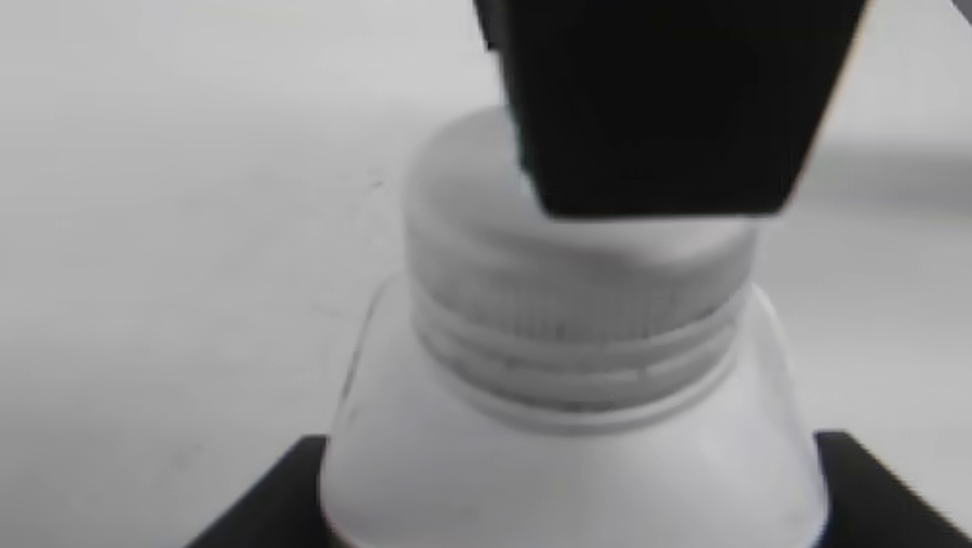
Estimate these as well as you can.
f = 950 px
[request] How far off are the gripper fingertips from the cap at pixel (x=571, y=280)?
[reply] roughly 4.5 cm
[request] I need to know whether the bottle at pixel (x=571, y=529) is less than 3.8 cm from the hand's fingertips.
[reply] yes
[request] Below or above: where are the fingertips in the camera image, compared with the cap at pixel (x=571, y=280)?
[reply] below
